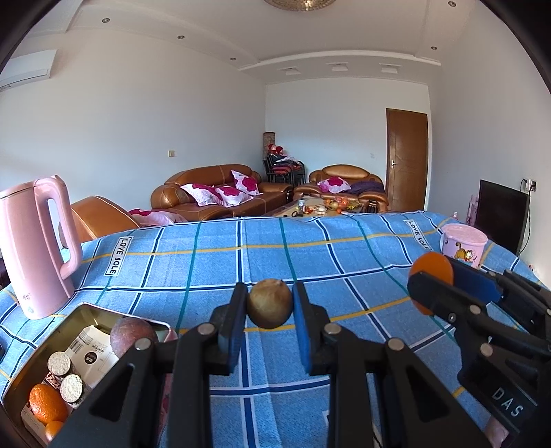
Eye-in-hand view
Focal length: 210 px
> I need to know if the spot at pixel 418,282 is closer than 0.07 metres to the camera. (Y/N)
N
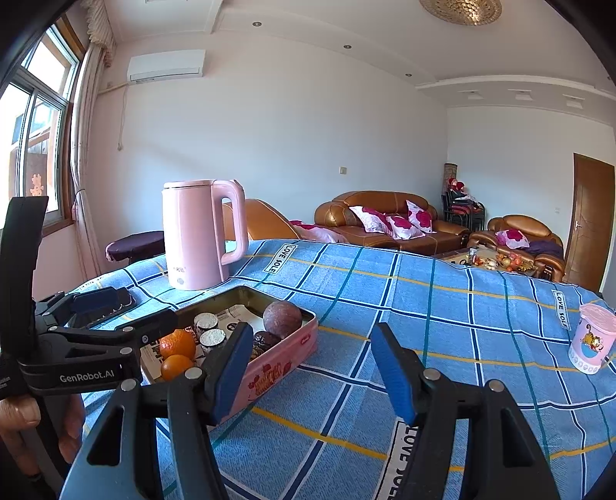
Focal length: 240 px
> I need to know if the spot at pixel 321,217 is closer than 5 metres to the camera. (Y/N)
Y
